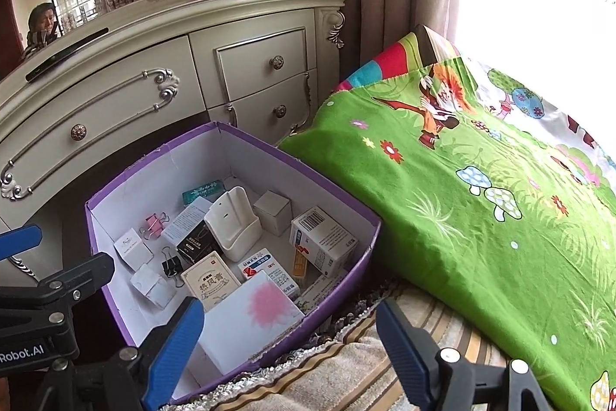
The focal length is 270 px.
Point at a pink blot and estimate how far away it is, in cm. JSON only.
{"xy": [270, 305], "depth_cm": 22.3}
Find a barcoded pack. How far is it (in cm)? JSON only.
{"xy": [318, 236], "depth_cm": 28.4}
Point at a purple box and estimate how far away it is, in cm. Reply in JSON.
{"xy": [215, 150], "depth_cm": 40.8}
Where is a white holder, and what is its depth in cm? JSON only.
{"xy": [232, 221], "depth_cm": 33.2}
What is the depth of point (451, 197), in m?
0.253
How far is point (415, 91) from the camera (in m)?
0.379
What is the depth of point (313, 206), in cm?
31.9
